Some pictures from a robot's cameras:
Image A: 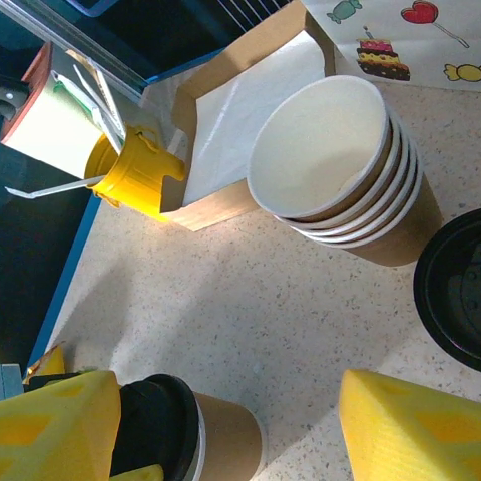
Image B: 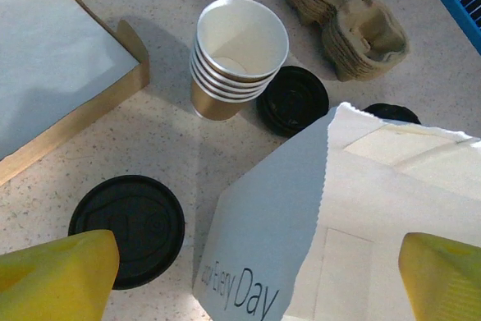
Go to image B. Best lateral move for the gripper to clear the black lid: right.
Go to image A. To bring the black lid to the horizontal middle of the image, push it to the left.
